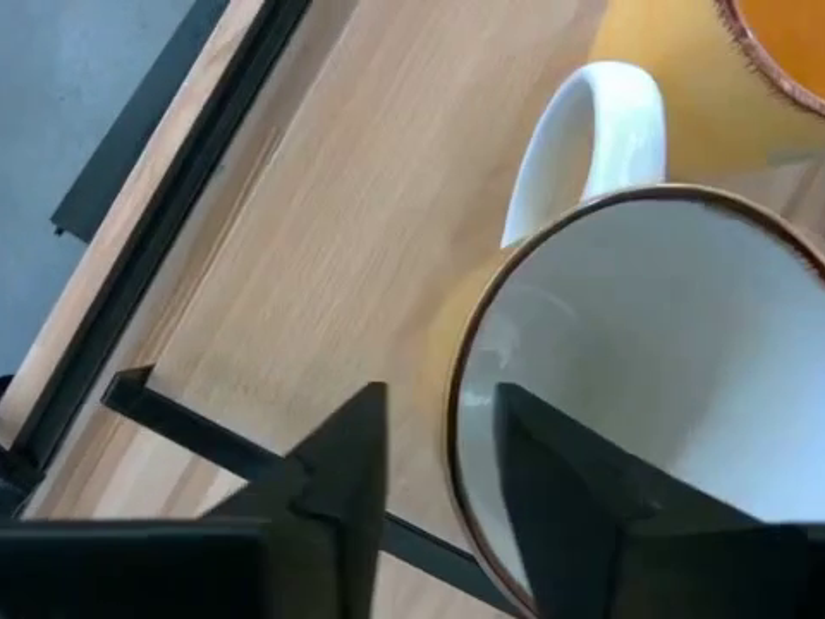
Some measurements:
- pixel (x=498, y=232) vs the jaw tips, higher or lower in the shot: higher
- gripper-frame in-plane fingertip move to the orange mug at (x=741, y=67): right: 7.0 cm; up: 6.5 cm
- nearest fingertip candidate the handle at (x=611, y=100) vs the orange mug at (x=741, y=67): handle
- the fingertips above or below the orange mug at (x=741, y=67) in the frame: below
